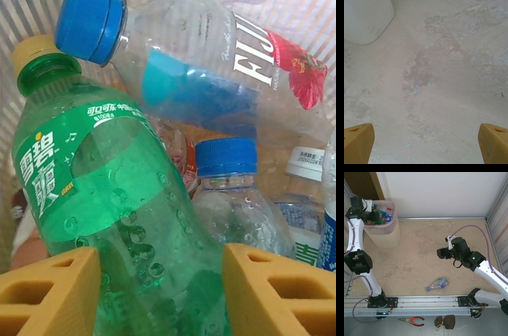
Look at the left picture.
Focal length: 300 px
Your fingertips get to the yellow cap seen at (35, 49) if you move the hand 5.7 centimetres to the left, 5.2 centimetres up and 7.4 centimetres forward.
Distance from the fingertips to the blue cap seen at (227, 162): 7.1 centimetres.
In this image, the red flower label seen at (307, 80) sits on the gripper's right.
